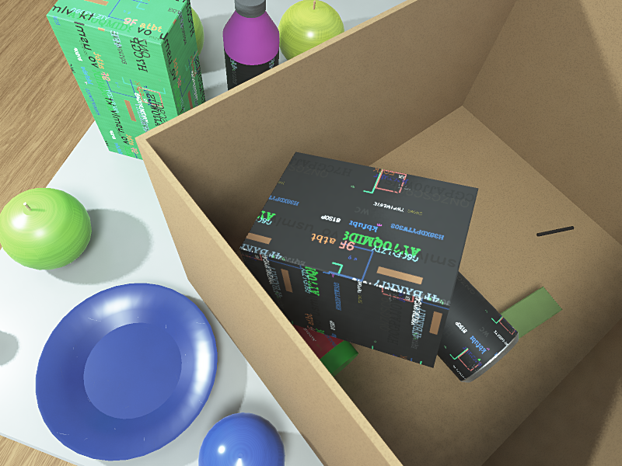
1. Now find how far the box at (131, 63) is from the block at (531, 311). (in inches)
16.9
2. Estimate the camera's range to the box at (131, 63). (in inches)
16.0
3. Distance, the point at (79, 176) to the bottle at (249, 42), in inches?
9.1
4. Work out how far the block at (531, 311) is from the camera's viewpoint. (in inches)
18.6
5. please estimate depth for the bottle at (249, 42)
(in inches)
18.9
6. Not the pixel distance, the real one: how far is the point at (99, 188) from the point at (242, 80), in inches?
7.5
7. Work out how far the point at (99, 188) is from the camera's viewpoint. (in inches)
20.3
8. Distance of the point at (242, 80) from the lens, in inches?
20.4
